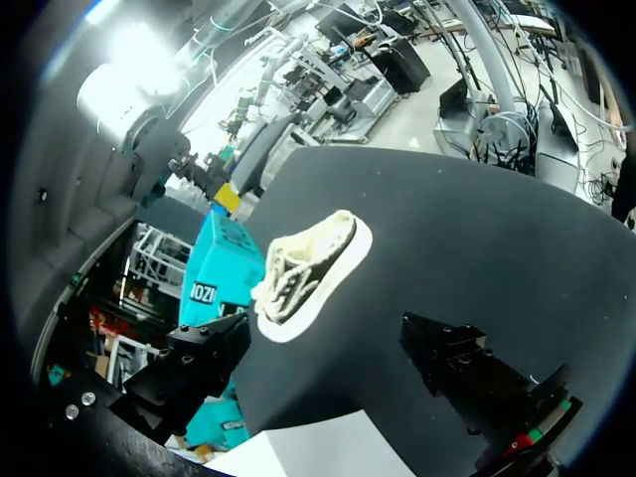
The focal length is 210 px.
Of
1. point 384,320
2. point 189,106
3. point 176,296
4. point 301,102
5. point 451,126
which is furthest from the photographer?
point 189,106

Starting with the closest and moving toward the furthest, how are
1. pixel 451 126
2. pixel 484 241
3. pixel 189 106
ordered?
pixel 484 241 < pixel 451 126 < pixel 189 106

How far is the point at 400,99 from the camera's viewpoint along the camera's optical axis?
1720mm

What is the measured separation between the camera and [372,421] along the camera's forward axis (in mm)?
184

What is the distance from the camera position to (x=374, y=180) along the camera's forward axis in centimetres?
37.2

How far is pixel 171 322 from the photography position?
3.414m

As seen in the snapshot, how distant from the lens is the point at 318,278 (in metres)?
0.301

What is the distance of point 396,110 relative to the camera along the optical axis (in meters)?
1.690

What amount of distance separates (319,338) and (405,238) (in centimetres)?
20.1

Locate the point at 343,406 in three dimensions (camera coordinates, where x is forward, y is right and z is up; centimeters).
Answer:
(22.2, 2.6, -22.1)

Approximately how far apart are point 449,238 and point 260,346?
420 mm

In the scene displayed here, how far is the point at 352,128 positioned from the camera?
195.6 centimetres

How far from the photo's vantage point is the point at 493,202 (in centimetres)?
19.3

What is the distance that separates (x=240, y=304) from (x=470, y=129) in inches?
46.03

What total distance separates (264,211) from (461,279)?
654mm

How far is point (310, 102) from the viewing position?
9.107 feet

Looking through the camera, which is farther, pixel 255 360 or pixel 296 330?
pixel 255 360

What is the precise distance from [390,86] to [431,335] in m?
2.392

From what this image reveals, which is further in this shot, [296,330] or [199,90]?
[199,90]

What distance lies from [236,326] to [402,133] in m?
1.842

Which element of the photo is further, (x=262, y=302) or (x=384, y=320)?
(x=262, y=302)

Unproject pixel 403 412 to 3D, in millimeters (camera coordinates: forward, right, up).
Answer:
(167, 90, -191)

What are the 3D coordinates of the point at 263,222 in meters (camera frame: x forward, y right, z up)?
(0.678, -0.201, 0.075)
